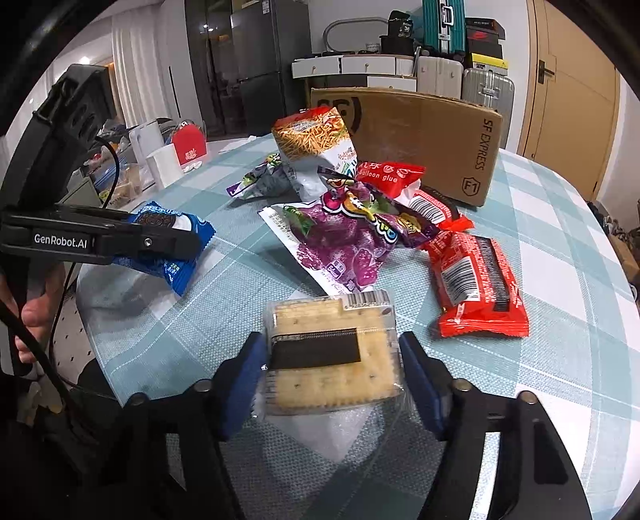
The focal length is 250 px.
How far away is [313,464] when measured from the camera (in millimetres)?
102

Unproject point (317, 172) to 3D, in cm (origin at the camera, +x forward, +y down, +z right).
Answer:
(19.8, -8.9, -1.3)

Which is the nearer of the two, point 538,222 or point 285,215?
point 285,215

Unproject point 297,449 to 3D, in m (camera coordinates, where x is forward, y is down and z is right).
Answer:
(0.108, 0.093, -0.018)

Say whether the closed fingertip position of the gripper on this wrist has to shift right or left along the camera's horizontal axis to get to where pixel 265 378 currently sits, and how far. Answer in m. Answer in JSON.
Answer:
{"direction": "left", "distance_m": 0.032}

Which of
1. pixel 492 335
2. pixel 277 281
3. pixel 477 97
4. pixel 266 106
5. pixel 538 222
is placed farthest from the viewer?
pixel 266 106

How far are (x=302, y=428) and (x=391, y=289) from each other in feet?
0.376

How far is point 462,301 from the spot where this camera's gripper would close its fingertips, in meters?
0.085

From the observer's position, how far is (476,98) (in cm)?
120.0

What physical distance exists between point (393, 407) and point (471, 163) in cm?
24.9

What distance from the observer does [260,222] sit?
0.253 metres

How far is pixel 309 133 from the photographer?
19.4 cm

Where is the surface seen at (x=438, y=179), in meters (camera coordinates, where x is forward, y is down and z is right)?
(0.252, -0.114, 0.125)

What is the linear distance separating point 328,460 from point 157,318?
175 millimetres

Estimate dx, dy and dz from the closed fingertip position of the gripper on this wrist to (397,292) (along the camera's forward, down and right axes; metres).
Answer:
(0.049, -0.025, 0.048)

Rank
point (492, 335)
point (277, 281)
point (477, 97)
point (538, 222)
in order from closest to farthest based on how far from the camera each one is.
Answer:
point (492, 335) < point (277, 281) < point (538, 222) < point (477, 97)

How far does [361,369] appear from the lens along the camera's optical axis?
4.21 inches

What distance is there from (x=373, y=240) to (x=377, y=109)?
178 mm

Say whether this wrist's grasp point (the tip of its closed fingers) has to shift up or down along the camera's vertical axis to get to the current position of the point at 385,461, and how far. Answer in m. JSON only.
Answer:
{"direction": "down", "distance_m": 0.060}

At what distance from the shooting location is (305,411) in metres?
0.101

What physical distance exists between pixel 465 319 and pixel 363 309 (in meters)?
0.074

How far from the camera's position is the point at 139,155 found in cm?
74.0

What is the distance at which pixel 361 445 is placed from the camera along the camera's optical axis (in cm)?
10.8

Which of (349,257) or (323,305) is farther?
(349,257)

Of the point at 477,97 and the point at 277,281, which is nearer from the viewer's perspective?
the point at 277,281

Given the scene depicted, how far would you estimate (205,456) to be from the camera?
0.044 meters

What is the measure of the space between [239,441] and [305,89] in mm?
2666
